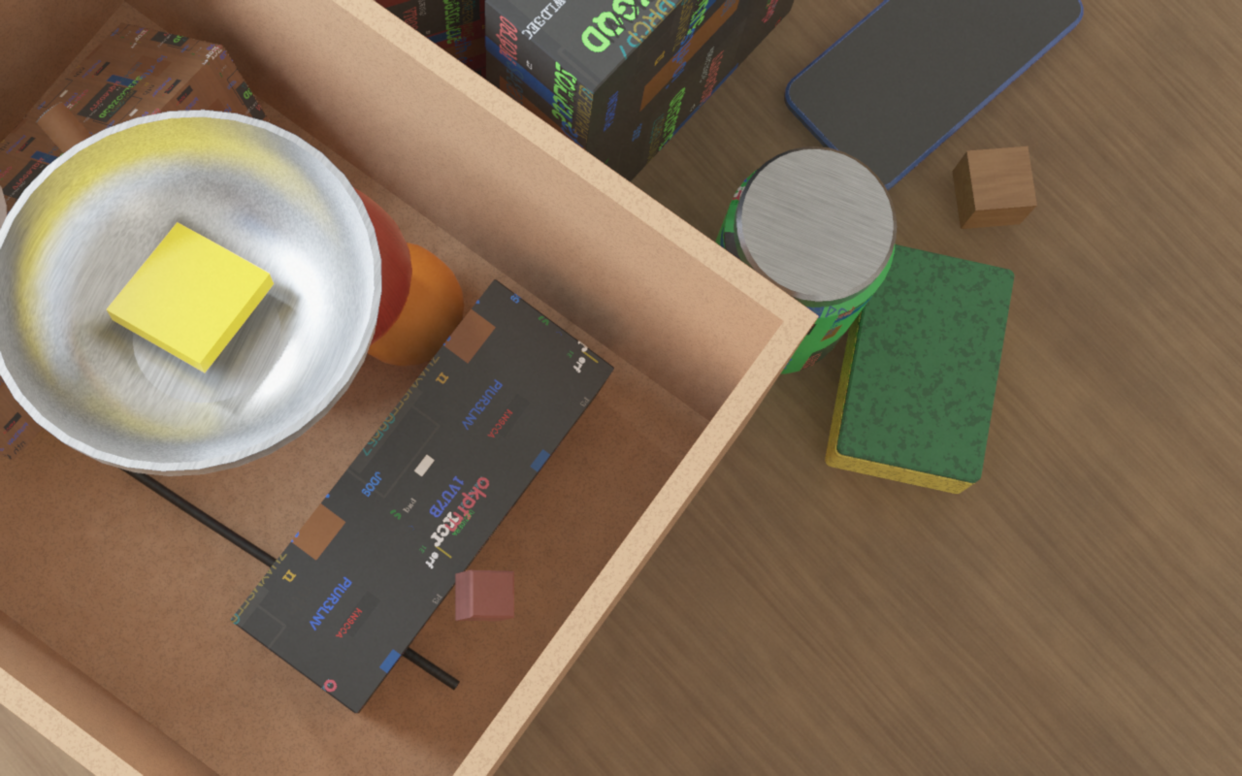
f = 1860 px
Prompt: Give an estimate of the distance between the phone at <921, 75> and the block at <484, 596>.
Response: They're about 0.374 m apart.

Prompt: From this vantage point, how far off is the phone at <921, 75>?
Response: About 0.983 m.

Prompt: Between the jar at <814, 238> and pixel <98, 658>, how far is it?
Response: ~0.397 m

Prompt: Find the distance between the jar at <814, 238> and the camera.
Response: Depth: 0.822 m.

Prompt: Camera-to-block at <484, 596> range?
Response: Somewhere near 0.821 m.

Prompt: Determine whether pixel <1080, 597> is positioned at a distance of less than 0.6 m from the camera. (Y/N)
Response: N.

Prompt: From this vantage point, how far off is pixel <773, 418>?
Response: Somewhere near 0.946 m.

